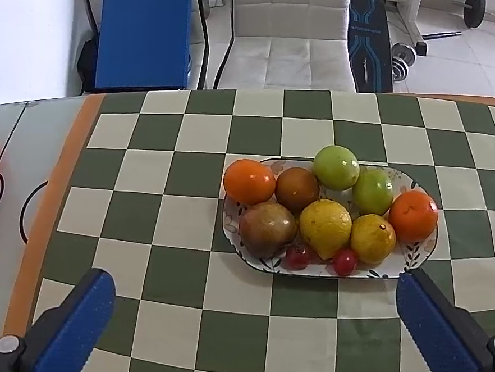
Q: Looking at the frame, which way is the oval patterned plate located at x=404, y=258 from the tangerine located at x=248, y=182, up or down?
[a] down
[b] up
A: [a]
Q: In the frame, is the tangerine located at x=248, y=182 to the right or to the left of the green apple located at x=373, y=190?
[a] right
[b] left
A: [b]
Q: Imagine someone sliding the tangerine located at x=248, y=182 over to the oval patterned plate located at x=404, y=258. Right or left, in the image?
[a] left
[b] right
A: [b]
Q: Compared with 1.8 inches, is the tangerine located at x=248, y=182 narrower?
[a] Yes
[b] No
A: [b]
Q: Does the green apple located at x=373, y=190 need to move down or up in the image so that it reaches the oval patterned plate located at x=404, y=258?
[a] down
[b] up
A: [a]
